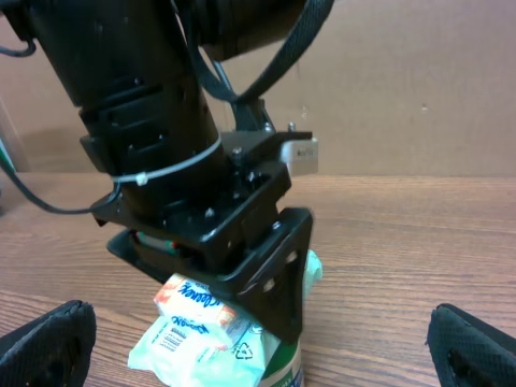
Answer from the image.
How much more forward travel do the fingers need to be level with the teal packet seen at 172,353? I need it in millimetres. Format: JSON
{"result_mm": 54}
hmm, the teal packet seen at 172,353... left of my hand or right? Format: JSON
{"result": "left"}
